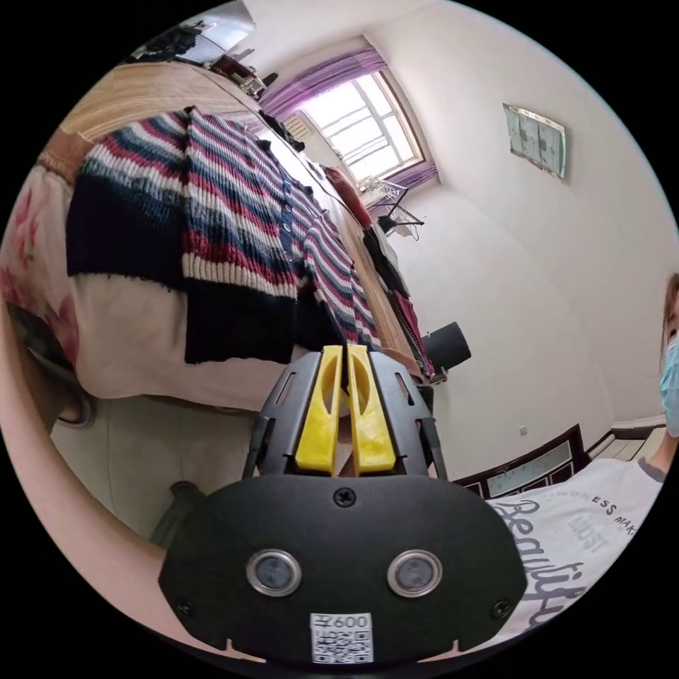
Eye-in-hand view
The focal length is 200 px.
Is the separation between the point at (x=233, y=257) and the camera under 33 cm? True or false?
True.
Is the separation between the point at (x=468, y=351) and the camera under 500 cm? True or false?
True.
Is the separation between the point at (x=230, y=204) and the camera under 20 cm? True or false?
False.
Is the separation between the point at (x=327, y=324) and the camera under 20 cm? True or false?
False.
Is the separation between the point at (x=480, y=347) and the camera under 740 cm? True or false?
True.
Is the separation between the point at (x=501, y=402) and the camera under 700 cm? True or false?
True.
